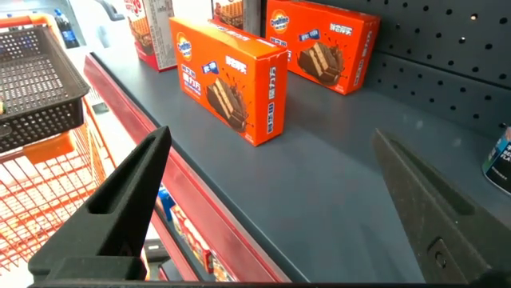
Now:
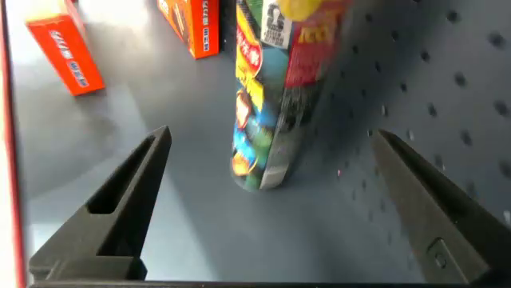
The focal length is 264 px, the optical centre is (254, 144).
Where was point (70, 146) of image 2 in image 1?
[301, 188]
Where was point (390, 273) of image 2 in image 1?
out of view
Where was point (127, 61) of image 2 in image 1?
hidden
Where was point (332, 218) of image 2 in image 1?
out of view
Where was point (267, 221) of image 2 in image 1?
out of view
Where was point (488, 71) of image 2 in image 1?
out of view
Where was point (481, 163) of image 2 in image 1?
out of view
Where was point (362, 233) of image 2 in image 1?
out of view
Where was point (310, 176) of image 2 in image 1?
out of view
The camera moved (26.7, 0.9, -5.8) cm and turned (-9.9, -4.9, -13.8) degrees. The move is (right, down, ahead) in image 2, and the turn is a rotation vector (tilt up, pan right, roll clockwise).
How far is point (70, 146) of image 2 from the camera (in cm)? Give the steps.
Same point in image 1: (301, 188)
Lens distortion: small
Without the rotation = (301, 188) rotated by (9.9, 4.9, 13.8) degrees = (317, 155)
Parallax in x = 317 − 70 = 247 px
Pixels from centre = 317 − 254 = 63 px
Depth = (focal length × move right − pixels from centre × move ahead) / parallax = (264 × 26.7 − 63 × (-5.8)) / 247 = (7048.8 − (-365.4)) / 247 = 7414.2 / 247 = 30.0 cm
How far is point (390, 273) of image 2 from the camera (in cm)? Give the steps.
Same point in image 1: out of view, so can't triangulate
Estimated depth ≈ 23.3 cm
